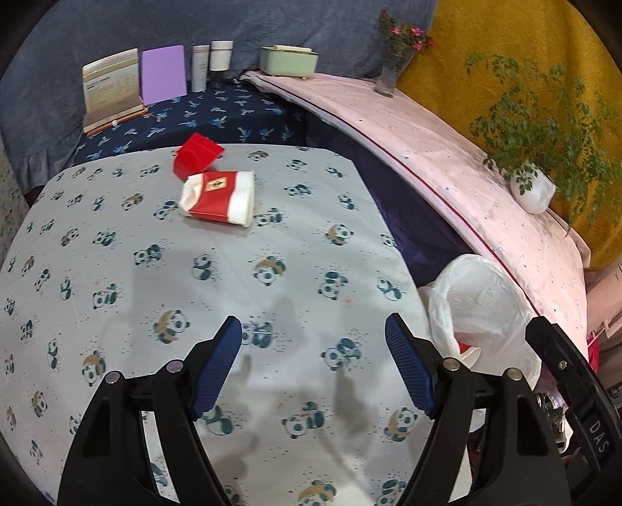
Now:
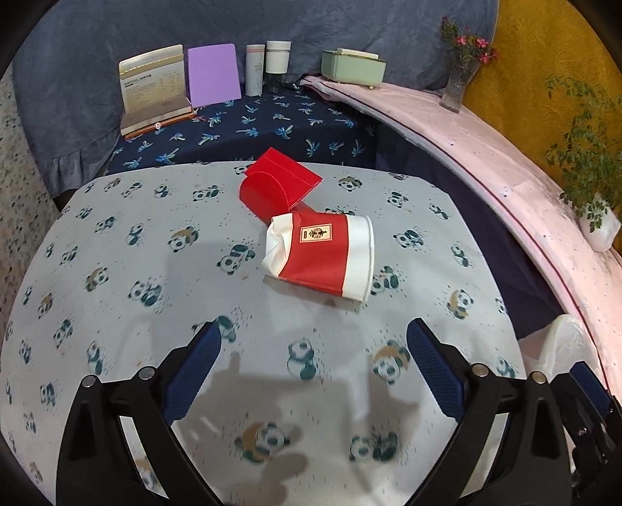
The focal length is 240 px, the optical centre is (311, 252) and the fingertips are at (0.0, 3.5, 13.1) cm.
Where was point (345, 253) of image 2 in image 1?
[231, 193]
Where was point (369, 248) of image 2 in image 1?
[249, 189]
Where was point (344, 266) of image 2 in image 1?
[229, 200]
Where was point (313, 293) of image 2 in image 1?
[214, 226]
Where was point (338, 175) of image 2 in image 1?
[249, 150]
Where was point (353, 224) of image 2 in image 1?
[241, 176]
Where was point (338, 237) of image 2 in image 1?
[229, 184]
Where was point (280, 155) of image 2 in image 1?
[200, 137]
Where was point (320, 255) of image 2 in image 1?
[216, 197]
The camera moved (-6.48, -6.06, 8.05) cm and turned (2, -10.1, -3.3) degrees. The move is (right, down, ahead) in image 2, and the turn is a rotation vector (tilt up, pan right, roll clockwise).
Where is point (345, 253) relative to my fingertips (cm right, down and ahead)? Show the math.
In image 1: (231, 193)
Lens distortion: too large to triangulate
Estimated depth ≈ 17.9 cm
Right of the camera = (x − centre x) × depth / focal length = (345 − 311) × 17.9 / 240 = 2.5 cm
Down from the camera = (y − centre y) × depth / focal length = (253 − 252) × 17.9 / 240 = 0.1 cm
From the fingertips = (right, down, depth) − fingertips = (2.5, 0.1, 17.9) − (0.0, 3.5, 13.1) = (2.5, -3.4, 4.8) cm
Would the fingertips close on that exact spot? no
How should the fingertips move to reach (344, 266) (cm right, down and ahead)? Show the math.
In image 1: (229, 200)
Lens distortion: too large to triangulate
Estimated depth ≈ 17.5 cm
Right of the camera = (x − centre x) × depth / focal length = (344 − 311) × 17.5 / 240 = 2.4 cm
Down from the camera = (y − centre y) × depth / focal length = (266 − 252) × 17.5 / 240 = 1.0 cm
From the fingertips = (right, down, depth) − fingertips = (2.4, 1.0, 17.5) − (0.0, 3.5, 13.1) = (2.4, -2.5, 4.4) cm
Would the fingertips close on that exact spot? no
